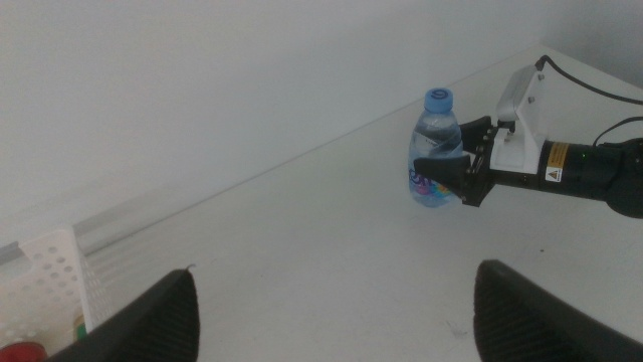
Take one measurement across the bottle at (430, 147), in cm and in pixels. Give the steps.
Real size ≈ 6.1 cm
Endpoints: (409, 147), (461, 147)
Size in pixels = 461 - 409 = 52 px
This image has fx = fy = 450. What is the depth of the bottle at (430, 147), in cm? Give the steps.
Depth = focal length × real size / size in pixels = 450 × 6.1 / 52 = 52.8 cm
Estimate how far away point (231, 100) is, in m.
0.61
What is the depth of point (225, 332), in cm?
52.6
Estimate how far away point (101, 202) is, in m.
0.60
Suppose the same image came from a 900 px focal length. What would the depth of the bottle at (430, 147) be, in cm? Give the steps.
Depth = focal length × real size / size in pixels = 900 × 6.1 / 52 = 105.6 cm
